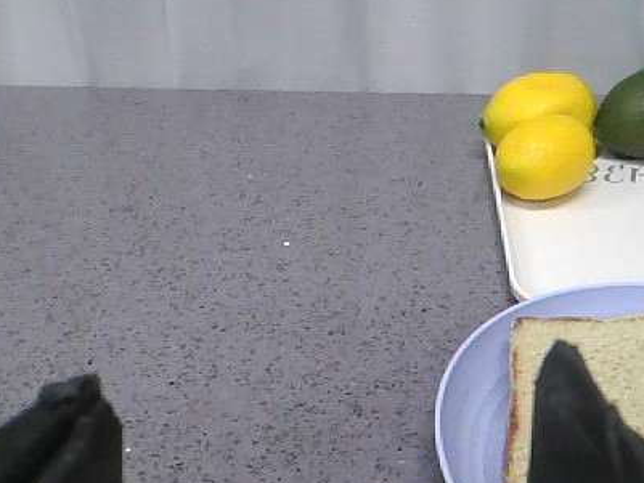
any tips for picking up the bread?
grip gently, it squashes easily
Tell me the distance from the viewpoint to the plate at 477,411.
about 0.360 m
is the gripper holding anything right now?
No, the fingers are wide apart with nothing gripped between them.
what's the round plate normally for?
serving food
